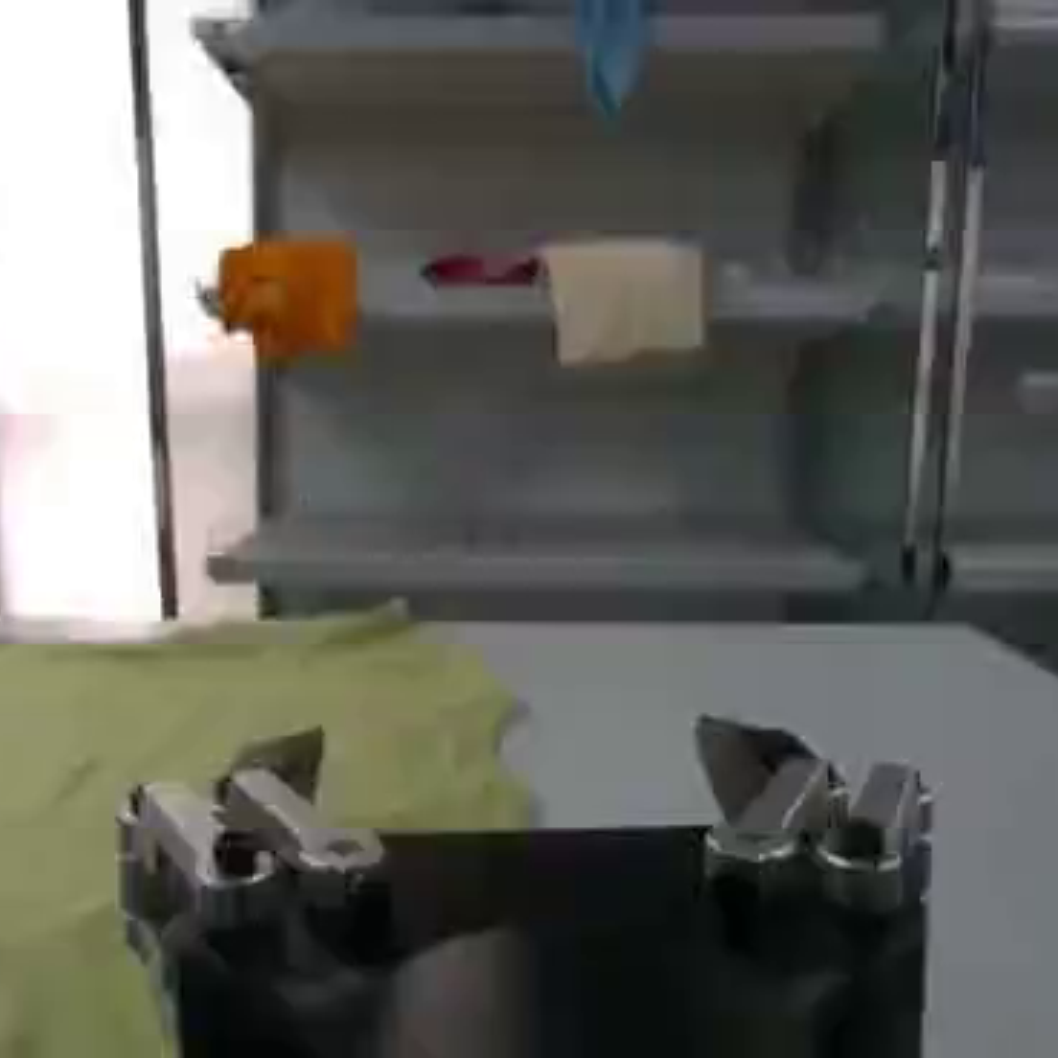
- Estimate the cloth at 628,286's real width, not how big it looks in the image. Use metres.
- Around 0.19 m, I'd say.
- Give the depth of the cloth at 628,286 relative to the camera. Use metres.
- 1.23 m from the camera.
